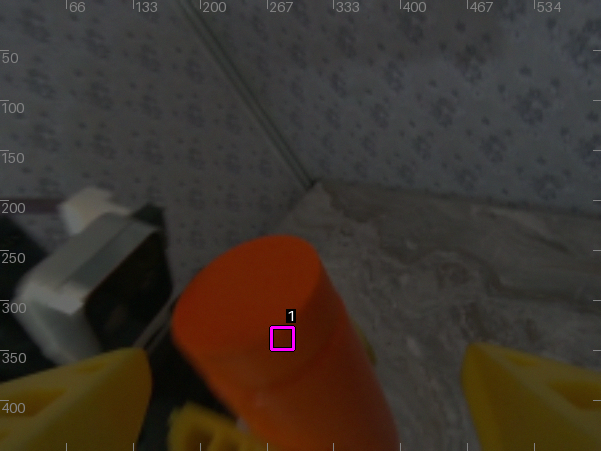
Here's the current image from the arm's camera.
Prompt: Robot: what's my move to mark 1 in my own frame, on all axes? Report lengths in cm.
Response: left 0.6, up 0.6, forward 0.3

